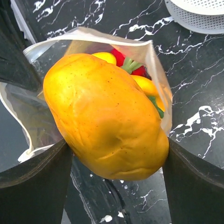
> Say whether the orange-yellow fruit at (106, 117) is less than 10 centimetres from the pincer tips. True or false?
True.
